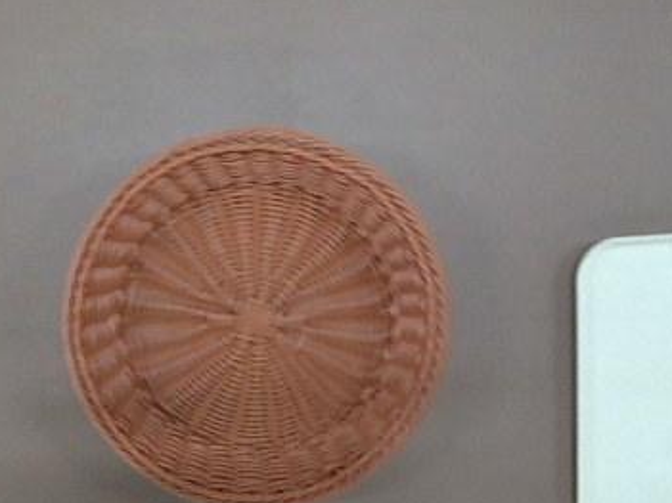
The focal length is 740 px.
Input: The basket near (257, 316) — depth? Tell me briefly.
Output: 59.8 cm from the camera.
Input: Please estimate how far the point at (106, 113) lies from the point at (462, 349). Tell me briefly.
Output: Straight line: 35.0 cm.
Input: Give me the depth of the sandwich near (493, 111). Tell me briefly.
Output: I don't see any sandwich in this image.
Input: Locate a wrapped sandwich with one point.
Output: I don't see any wrapped sandwich in this image.
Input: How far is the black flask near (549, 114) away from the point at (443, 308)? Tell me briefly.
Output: I don't see a black flask.
